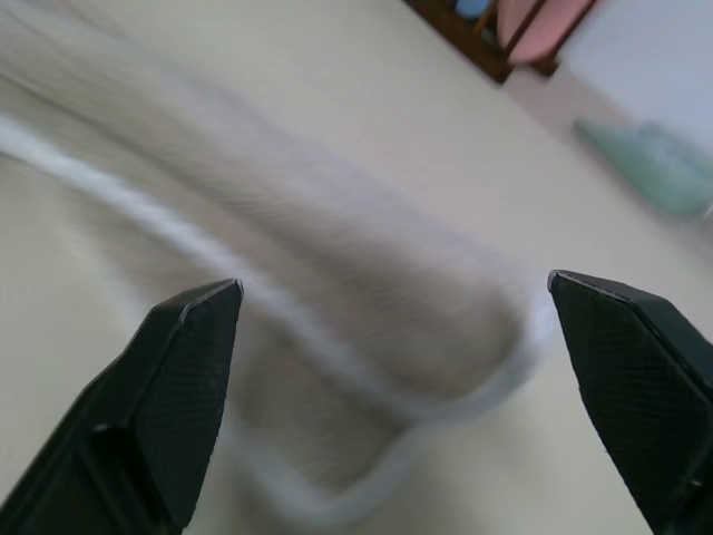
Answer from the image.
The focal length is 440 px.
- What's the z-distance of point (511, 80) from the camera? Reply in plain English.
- From the viewpoint of this photo, point (511, 80) is 17.3 inches away.
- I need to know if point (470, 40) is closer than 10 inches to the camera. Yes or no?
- no
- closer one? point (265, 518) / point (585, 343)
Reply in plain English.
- Of point (265, 518) and point (585, 343), the shallower in depth is point (585, 343).
